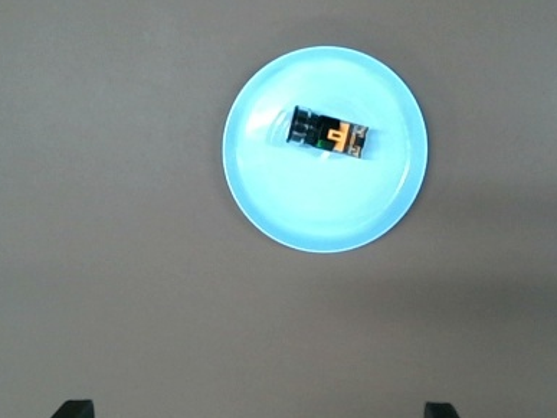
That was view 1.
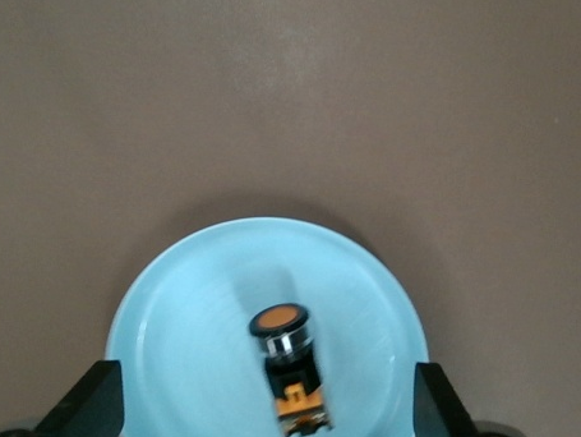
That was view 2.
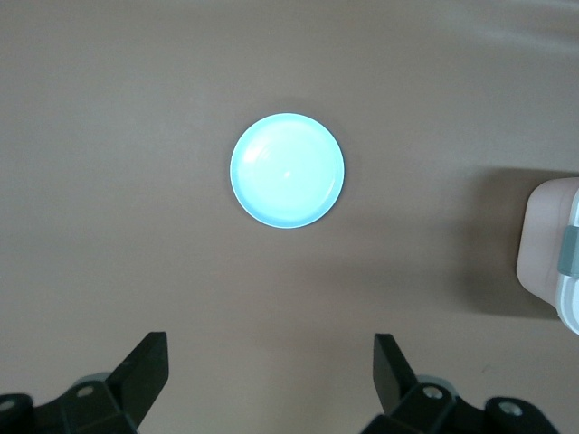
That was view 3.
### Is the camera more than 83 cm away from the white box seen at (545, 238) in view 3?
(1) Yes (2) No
(2)

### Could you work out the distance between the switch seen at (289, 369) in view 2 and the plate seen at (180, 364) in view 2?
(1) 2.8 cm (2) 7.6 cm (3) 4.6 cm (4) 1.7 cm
(2)

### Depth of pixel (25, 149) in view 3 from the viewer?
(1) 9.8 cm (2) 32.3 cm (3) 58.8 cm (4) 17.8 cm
(3)

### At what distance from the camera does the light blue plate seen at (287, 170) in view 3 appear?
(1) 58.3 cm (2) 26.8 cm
(1)

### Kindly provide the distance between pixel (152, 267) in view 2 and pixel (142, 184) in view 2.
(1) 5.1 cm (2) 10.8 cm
(1)

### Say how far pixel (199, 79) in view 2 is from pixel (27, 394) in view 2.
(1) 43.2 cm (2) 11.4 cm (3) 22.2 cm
(3)

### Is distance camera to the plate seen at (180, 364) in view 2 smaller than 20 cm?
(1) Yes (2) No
(2)

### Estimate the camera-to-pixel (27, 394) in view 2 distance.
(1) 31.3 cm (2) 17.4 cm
(1)

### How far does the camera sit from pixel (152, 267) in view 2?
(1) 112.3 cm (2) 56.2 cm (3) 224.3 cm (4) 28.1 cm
(4)

